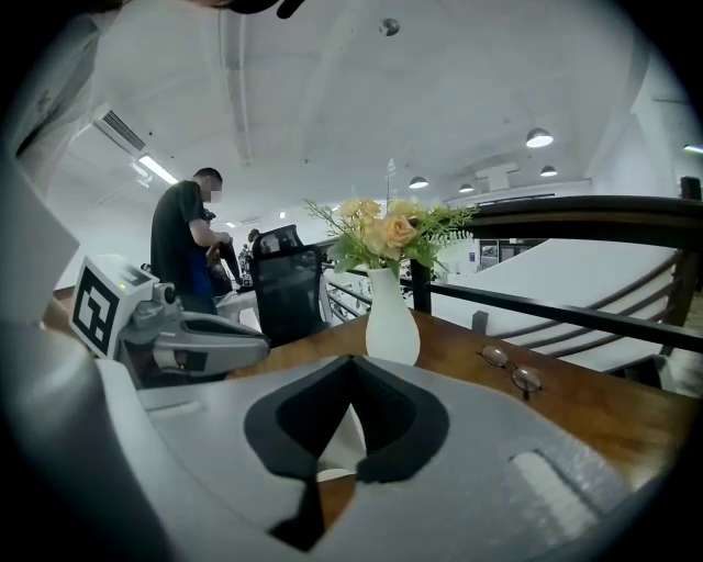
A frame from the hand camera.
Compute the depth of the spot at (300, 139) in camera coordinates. Around 2.83 m.
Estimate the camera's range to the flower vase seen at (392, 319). It's about 0.26 m away.
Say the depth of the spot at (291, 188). 3.66 m from the camera.
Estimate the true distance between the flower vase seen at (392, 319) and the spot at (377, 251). Around 0.12 m, point to point.
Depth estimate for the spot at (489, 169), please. About 3.62 m from the camera.
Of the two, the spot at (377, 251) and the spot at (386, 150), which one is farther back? That's the spot at (386, 150).
